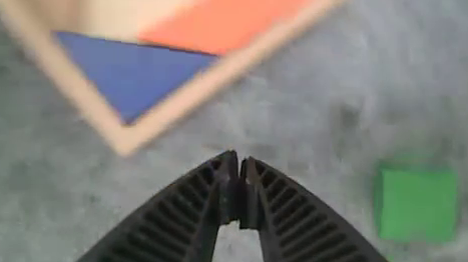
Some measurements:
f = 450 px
Which side should I shove the green square from, left or right, so it slides out of the frame across the more distant side edge?
right
Relative to the green square, is the camera's pointing error a rightward one?
no
